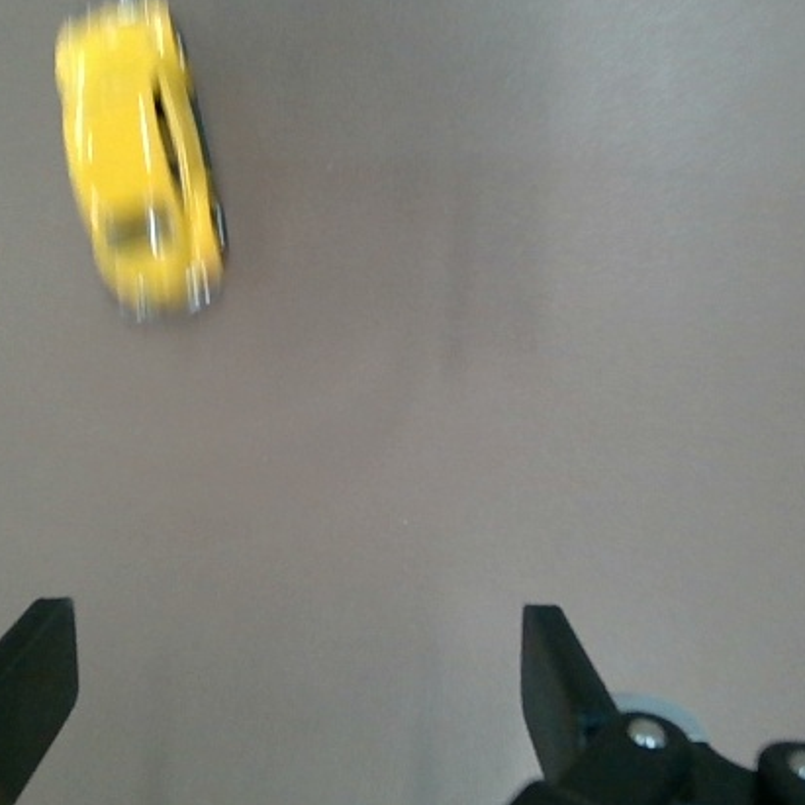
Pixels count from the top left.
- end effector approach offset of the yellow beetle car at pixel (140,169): 8.9 cm
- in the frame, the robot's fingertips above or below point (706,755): above
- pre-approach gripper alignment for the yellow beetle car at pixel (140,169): 5.6 cm to the left, 10.5 cm up
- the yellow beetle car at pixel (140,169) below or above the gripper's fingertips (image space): above
